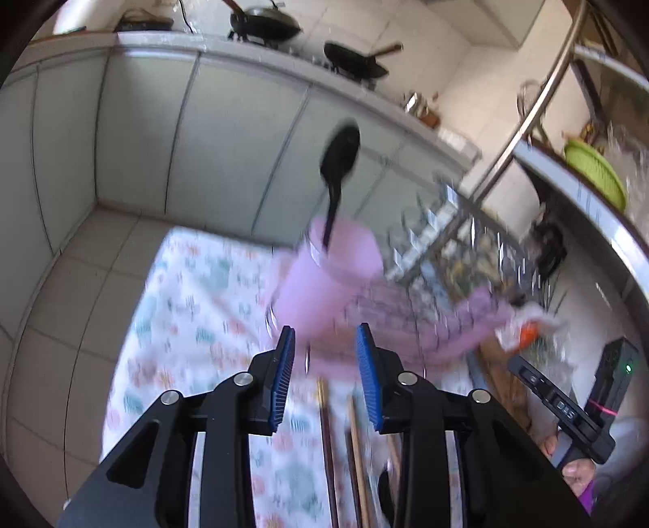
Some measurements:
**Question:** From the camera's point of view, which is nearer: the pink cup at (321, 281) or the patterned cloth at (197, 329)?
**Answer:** the pink cup

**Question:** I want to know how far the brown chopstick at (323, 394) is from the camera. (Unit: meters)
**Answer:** The camera is 0.250 m from the brown chopstick at (323, 394).

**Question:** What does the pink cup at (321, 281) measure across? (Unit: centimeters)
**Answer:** About 5.4 cm.

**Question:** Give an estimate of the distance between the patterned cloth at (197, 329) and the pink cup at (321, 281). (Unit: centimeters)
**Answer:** Around 15.8 cm, point to point.

